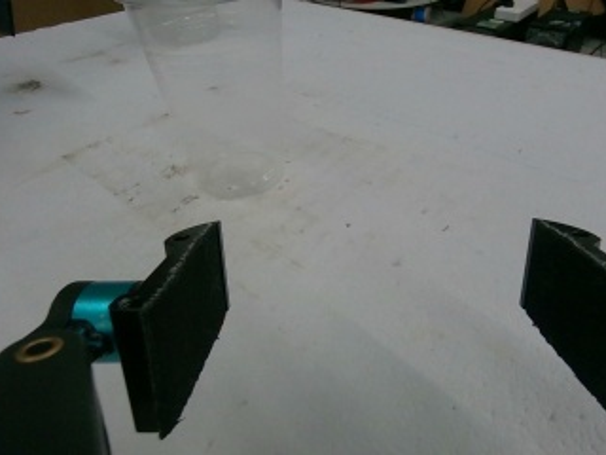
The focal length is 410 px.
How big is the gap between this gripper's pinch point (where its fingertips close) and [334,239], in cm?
7.5

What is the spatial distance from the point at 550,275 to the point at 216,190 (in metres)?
0.161

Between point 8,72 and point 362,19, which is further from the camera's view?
point 362,19

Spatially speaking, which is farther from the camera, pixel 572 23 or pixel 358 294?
pixel 572 23

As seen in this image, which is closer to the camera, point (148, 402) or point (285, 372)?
point (148, 402)

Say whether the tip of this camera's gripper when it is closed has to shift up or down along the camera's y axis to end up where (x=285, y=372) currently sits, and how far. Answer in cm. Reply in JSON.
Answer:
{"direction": "down", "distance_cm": 4.2}

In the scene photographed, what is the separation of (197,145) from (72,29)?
40.0 centimetres

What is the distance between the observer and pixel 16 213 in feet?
0.711

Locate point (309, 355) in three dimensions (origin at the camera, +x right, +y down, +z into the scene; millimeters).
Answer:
(3, 44, 143)

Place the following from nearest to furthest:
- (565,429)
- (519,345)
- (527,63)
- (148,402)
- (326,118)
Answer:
(148,402)
(565,429)
(519,345)
(326,118)
(527,63)

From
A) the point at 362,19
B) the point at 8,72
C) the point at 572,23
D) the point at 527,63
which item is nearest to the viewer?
the point at 527,63

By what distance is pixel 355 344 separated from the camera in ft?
0.474

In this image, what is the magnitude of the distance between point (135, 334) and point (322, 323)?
0.094 metres

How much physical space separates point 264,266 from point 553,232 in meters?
0.116

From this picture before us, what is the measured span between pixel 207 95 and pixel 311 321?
10.6cm

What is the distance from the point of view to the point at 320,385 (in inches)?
5.27

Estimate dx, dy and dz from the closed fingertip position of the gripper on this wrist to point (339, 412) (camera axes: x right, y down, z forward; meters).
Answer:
(-0.005, 0.051, 0.015)

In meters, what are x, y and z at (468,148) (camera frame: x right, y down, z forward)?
(0.099, -0.047, 0.238)

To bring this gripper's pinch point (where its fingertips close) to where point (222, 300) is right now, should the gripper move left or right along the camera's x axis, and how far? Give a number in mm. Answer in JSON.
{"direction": "left", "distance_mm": 36}

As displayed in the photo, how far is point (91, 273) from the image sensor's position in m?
0.180

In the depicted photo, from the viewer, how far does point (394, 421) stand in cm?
12.3

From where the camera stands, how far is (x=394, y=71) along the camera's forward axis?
33.7 centimetres

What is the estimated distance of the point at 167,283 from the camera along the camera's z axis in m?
0.075

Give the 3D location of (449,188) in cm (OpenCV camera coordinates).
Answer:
(7.6, -2.0, 20.9)

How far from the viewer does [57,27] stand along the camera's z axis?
493 millimetres

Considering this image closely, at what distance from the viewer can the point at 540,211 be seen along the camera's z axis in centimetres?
19.1

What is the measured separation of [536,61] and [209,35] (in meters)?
0.302
